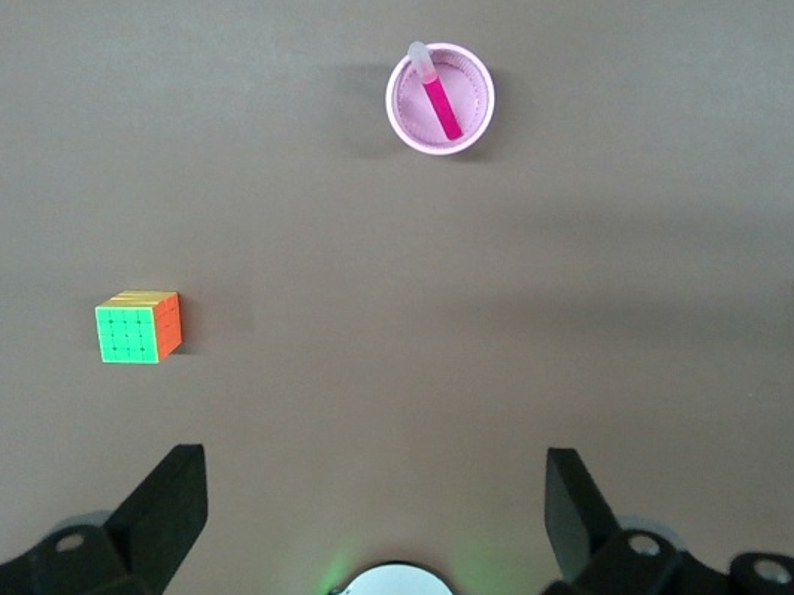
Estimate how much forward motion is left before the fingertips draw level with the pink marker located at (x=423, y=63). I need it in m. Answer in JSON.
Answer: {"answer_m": 0.315}
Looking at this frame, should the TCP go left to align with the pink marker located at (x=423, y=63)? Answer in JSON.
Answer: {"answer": false}
